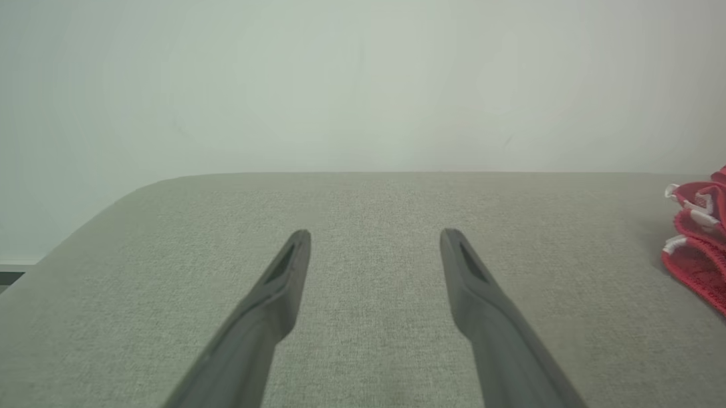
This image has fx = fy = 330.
measured distance the spot at (95, 396) to the spot at (207, 112) (centimeters): 49.4
measured distance the spot at (55, 171) to the spot at (531, 99) (centimeters): 89.8
measured distance the spot at (390, 403) to the spot at (347, 167) (centimeters): 48.9
camera proximity the spot at (531, 99) vs the spot at (95, 396): spot at (95, 396)
depth diff the spot at (55, 171) - the spot at (158, 307) (centimeters): 39.2
depth excess of the spot at (207, 112) over the spot at (390, 403) (centimeters): 40.7
the spot at (347, 167) distance from viewpoint (centimeters): 62.3
